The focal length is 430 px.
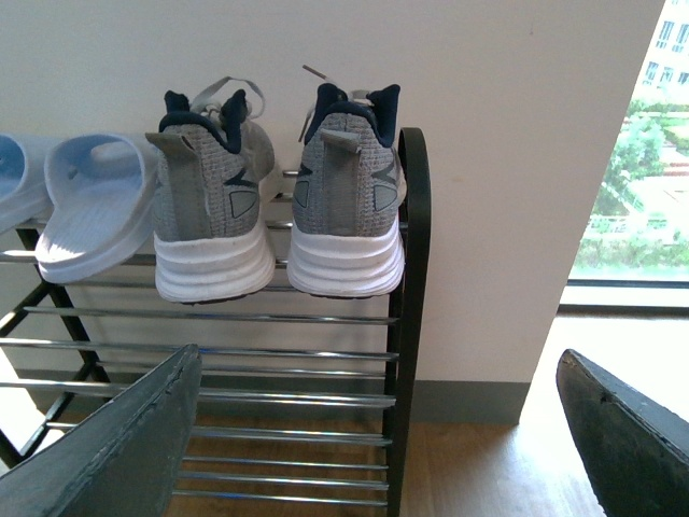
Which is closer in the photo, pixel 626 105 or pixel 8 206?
pixel 8 206

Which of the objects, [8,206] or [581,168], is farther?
[581,168]

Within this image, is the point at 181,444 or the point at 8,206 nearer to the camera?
the point at 181,444

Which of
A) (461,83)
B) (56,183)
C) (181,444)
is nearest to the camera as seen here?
(181,444)

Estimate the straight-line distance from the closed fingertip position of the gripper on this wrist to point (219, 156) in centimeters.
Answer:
20.3

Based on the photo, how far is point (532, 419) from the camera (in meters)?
0.792

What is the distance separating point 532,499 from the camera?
0.675 m

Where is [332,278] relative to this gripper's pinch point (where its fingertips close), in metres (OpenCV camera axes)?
(-0.016, -0.013, 0.181)

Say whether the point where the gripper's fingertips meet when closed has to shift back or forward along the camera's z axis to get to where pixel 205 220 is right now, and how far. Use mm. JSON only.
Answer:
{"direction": "forward", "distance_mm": 170}

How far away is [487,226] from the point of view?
538 millimetres

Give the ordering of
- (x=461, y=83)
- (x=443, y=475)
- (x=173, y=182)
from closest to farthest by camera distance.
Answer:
1. (x=173, y=182)
2. (x=461, y=83)
3. (x=443, y=475)

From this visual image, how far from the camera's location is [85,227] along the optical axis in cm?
32.5

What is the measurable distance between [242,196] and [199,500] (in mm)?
595

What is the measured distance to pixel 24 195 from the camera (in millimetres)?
358

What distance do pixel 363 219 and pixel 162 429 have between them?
0.199 m

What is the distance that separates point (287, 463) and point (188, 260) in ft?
1.751

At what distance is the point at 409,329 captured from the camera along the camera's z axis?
12.90 inches

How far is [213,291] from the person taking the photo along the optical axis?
11.12 inches

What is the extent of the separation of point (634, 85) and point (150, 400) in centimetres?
54.1

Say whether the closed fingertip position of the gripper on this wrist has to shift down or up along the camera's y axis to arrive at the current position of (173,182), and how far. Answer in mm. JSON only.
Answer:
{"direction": "up", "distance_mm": 72}

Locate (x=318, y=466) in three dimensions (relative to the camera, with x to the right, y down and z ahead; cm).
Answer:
(-4.3, 32.8, 68.9)

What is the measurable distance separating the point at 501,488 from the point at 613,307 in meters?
0.650

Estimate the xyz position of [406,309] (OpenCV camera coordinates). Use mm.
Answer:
(45, 34, 316)

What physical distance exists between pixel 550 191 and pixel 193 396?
0.518 m

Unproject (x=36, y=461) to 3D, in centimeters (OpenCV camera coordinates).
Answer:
(-4.6, 2.9, 6.3)

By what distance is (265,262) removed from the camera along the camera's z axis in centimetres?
30.5

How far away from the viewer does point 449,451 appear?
740 millimetres
